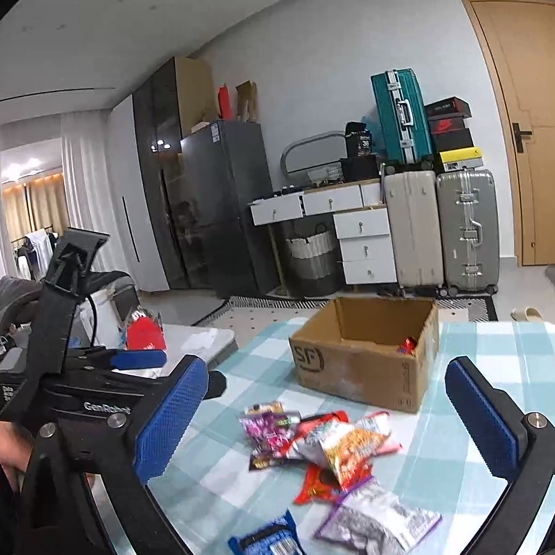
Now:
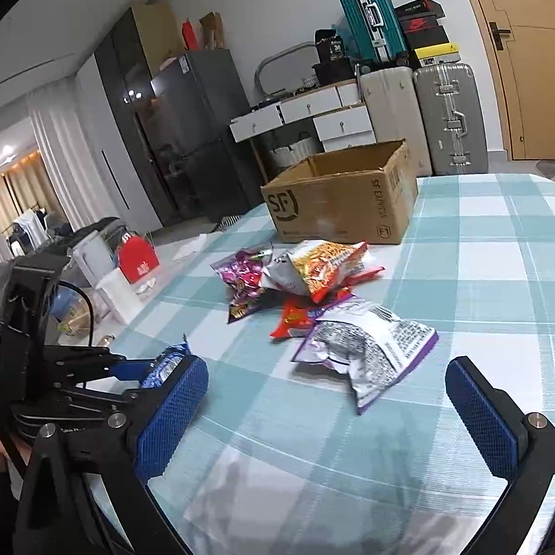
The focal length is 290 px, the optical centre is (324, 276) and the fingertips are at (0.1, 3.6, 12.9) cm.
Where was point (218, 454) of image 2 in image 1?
out of view
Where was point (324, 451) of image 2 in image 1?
out of view
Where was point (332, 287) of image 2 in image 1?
[357, 473]
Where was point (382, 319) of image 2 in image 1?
[399, 515]
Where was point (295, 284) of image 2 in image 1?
[321, 461]
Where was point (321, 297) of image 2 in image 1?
[347, 484]
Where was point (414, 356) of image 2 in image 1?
[421, 537]
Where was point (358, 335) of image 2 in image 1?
[379, 529]
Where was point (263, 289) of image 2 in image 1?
[289, 457]
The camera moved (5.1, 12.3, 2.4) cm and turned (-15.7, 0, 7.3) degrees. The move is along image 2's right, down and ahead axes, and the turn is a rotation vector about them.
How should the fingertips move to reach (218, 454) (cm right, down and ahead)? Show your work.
Same point in image 1: out of view, so can't triangulate
Estimated depth ≈ 21.2 cm
Right of the camera ≈ -9.5 cm
Down from the camera ≈ 16.0 cm
From the fingertips = (right, down, depth) − fingertips = (-9.5, 16.0, 21.2) − (0.1, 3.6, 12.9) = (-9.6, 12.4, 8.3) cm
Is that point where the fingertips would close? no
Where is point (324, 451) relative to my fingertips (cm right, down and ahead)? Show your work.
Same point in image 1: out of view, so can't triangulate
Estimated depth ≈ 19.7 cm
Right of the camera ≈ -0.1 cm
Down from the camera ≈ 13.7 cm
From the fingertips = (right, down, depth) − fingertips = (-0.1, 13.7, 19.7) − (0.1, 3.6, 12.9) = (-0.2, 10.1, 6.8) cm
Is that point where the fingertips would close? no
